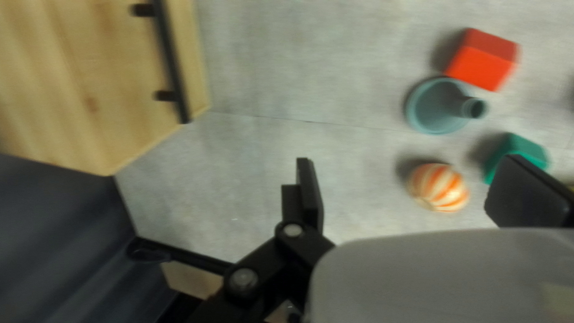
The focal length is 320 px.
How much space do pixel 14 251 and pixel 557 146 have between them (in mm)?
755

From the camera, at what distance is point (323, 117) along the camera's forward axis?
1.158 feet

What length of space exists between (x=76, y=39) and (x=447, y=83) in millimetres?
295

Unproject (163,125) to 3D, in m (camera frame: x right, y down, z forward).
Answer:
(-0.124, -0.039, 0.327)

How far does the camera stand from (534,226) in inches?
4.83

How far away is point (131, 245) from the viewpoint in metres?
0.630

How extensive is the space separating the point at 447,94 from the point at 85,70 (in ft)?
0.964

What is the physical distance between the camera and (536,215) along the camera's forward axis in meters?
0.123

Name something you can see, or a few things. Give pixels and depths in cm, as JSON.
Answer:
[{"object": "red block", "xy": [483, 60], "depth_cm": 24.0}, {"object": "striped ball", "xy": [439, 187], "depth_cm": 29.2}, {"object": "bar handle", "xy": [170, 60], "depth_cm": 28.6}]

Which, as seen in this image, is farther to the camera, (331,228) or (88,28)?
(331,228)

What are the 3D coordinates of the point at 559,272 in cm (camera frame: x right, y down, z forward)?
(6.1, 2.4, 7.1)

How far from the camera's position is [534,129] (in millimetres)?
278

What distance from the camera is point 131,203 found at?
23.56 inches

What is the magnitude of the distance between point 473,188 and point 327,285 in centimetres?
31.3

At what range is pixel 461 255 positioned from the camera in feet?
0.251

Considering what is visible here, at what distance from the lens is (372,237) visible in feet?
1.361

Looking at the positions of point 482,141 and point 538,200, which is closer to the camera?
point 538,200

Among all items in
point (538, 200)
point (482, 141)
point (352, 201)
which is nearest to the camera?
point (538, 200)
